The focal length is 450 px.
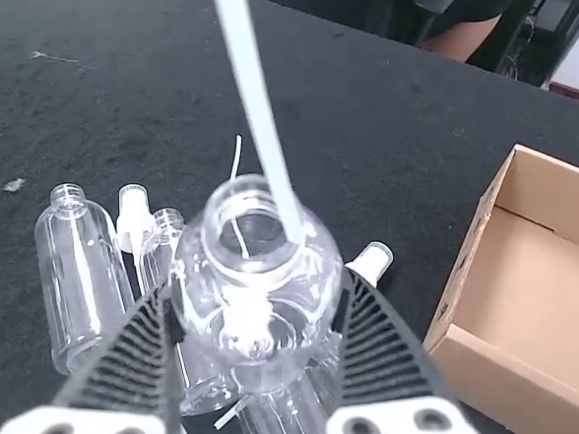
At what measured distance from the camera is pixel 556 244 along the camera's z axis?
0.919 feet

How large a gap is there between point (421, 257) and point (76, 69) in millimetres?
295

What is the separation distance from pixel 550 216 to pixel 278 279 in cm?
23.4

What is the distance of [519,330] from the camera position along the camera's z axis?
0.809 feet

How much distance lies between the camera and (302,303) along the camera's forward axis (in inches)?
4.41

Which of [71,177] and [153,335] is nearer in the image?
[153,335]

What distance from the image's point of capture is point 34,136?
305 mm

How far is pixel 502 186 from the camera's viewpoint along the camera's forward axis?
0.916ft

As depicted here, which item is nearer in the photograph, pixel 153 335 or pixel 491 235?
pixel 153 335

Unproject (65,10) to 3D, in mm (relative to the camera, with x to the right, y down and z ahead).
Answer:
(-201, -186, 394)

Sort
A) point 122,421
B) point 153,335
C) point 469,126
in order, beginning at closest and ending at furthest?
1. point 122,421
2. point 153,335
3. point 469,126

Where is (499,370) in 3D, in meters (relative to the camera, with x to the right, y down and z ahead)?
(0.086, 0.063, 0.188)

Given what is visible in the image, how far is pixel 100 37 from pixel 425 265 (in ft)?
1.044

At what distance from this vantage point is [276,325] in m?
0.112

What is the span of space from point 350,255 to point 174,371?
0.603ft

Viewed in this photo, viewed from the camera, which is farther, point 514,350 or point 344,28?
point 344,28

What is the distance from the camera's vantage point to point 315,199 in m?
0.290

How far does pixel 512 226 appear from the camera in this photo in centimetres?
28.5

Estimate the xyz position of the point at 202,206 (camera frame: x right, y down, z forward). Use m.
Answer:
(-0.055, -0.007, 0.280)

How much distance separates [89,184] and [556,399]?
271 millimetres

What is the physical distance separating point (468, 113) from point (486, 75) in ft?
0.170

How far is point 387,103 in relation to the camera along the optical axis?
0.345 metres

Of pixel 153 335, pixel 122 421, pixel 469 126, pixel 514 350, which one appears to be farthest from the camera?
pixel 469 126
